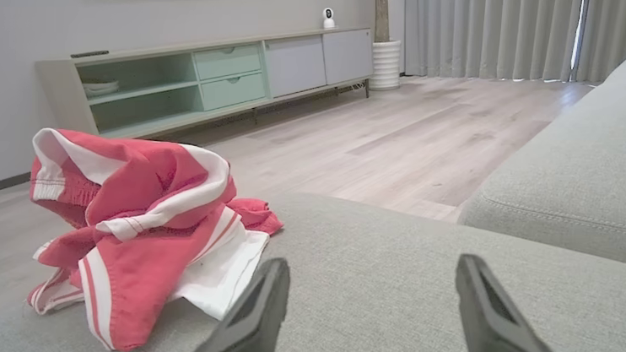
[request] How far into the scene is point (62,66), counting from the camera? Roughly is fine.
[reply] 1.9 m
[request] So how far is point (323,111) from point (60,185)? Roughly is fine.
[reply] 2.6 m
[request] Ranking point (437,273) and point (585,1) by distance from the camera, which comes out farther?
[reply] Point (585,1)
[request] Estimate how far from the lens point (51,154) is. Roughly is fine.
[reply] 0.4 m
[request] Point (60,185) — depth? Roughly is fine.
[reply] 0.4 m
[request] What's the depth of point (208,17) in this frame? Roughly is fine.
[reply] 2.7 m
